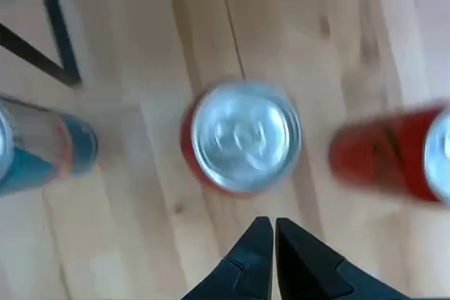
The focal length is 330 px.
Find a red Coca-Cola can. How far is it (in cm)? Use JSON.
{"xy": [424, 152], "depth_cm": 18.4}
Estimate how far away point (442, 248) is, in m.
0.332
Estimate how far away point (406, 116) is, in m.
0.209
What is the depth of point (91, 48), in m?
0.259
